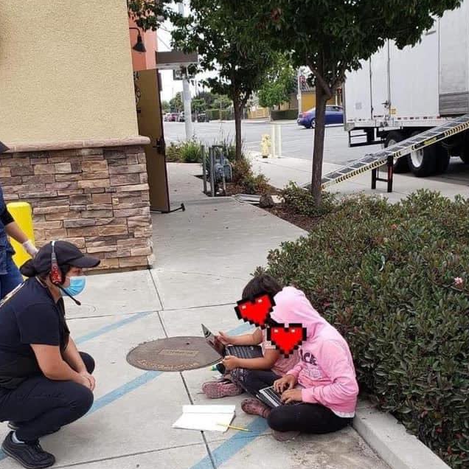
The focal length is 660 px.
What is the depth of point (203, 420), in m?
4.055
